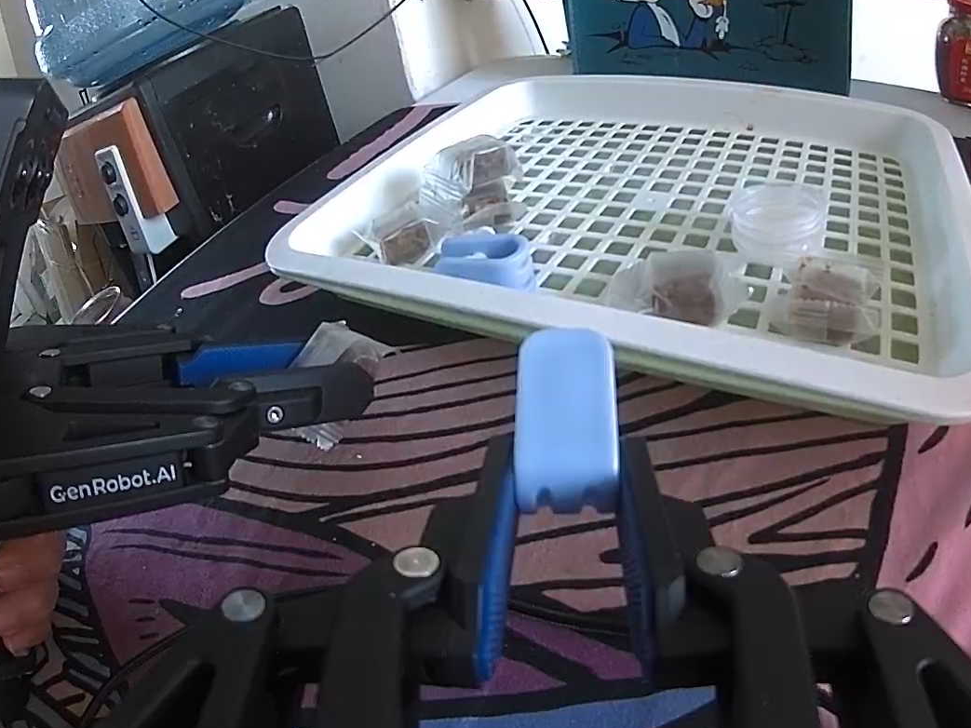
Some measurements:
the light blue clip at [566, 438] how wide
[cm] around 2 cm
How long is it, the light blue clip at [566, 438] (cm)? around 4 cm
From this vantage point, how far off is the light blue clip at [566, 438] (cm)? around 11 cm
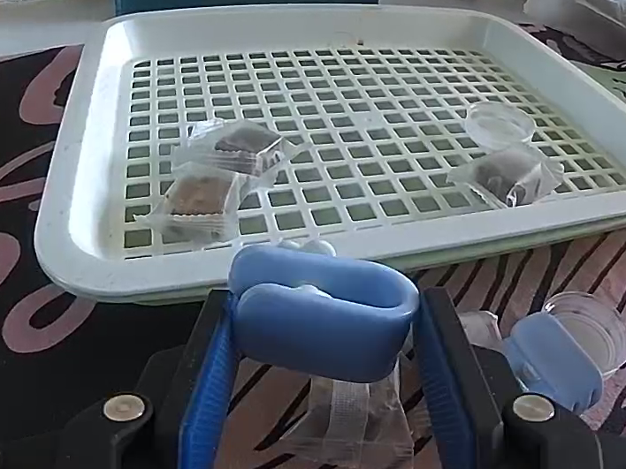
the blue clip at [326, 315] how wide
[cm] around 4 cm
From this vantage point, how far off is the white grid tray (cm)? around 34 cm
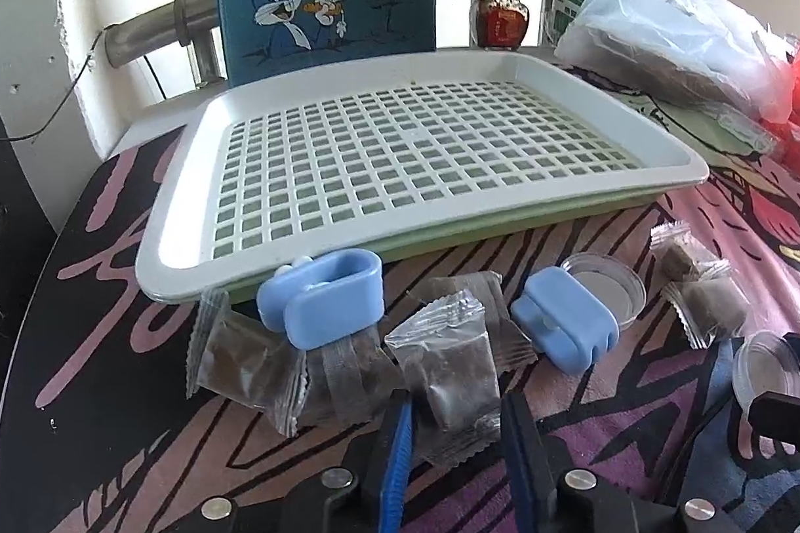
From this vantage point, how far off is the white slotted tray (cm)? around 24 cm
